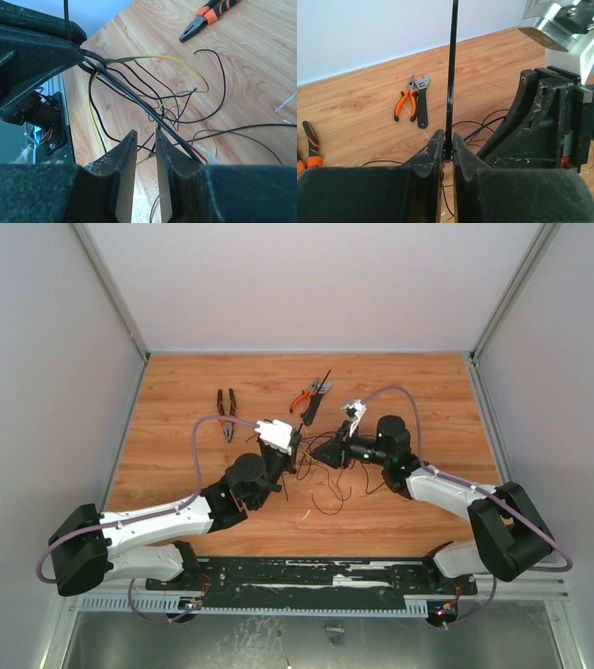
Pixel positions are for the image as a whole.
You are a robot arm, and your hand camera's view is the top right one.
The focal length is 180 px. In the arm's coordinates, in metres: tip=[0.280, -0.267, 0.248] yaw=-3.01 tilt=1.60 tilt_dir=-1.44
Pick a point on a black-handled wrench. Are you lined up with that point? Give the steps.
Black-handled wrench: at (422, 104)
Where the gripper would land if lowered straight down: (451, 209)
Offset right in the picture ≈ -0.077 m
Offset up in the picture ≈ 0.242 m
Picture right, in the arm's axes = (cos(yaw), sin(yaw)) = (cos(-3.01), sin(-3.01)) = (-0.991, -0.131)
Picture up, in the arm's axes = (-sin(yaw), cos(yaw)) = (0.131, -0.991)
Move = offset right × picture right + offset up × picture up = -0.077 × (-0.991, -0.131) + 0.242 × (0.131, -0.991) = (0.108, -0.230) m
Target = tip + move = (0.280, -0.267) + (0.108, -0.230) = (0.388, -0.497) m
Distance to move = √(0.108² + (-0.230)²) = 0.254 m
Lined up (within 0.02 m)? 0.254 ≥ 0.02, so no
